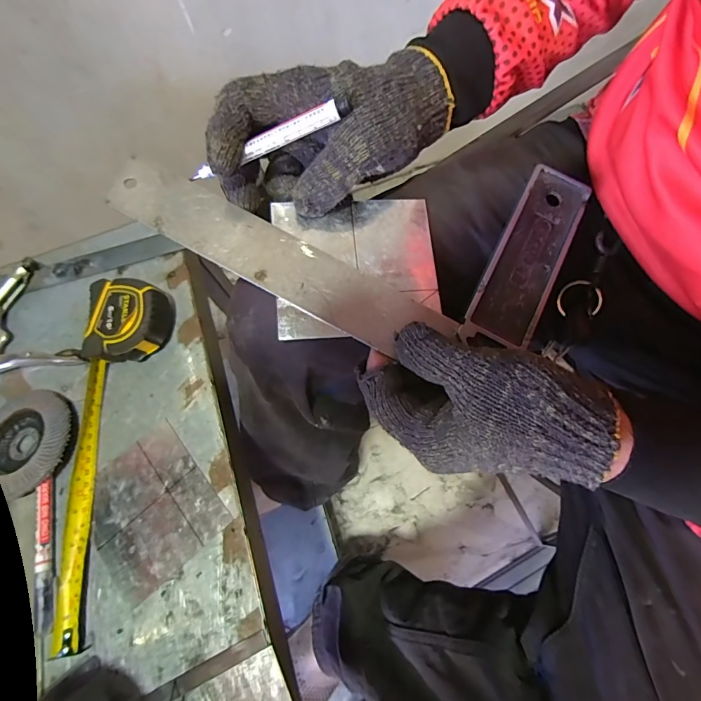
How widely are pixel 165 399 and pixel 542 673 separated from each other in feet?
1.194

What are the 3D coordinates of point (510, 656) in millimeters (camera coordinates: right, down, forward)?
(122, 234, 312)

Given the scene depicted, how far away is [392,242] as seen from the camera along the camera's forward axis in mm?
287

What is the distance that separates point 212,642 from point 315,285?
0.273 meters

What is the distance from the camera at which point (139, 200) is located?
0.276m

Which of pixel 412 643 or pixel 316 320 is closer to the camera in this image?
pixel 316 320

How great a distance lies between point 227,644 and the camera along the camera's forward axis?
300 millimetres

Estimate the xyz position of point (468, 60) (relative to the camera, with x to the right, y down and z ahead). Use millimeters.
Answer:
(79, -195, 275)

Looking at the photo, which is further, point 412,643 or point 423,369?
point 412,643

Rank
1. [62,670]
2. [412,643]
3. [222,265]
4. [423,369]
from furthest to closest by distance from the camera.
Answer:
[412,643] → [62,670] → [222,265] → [423,369]

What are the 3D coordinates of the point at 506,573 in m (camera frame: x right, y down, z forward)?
(0.292, 0.417, 0.763)

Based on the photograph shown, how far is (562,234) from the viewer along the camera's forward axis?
29.7 cm

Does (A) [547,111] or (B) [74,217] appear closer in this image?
(A) [547,111]

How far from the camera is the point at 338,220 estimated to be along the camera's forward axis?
0.287 m

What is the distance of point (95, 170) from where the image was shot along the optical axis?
0.803 m

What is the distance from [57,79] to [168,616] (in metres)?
0.776

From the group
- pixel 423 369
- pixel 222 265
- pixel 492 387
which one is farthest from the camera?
pixel 222 265

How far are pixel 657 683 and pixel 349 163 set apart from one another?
353 mm

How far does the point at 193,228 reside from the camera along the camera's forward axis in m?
0.274

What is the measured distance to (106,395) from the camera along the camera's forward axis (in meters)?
0.376

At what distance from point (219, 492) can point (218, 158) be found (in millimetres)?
252

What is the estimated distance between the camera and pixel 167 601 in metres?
0.315

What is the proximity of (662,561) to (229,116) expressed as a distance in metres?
0.391
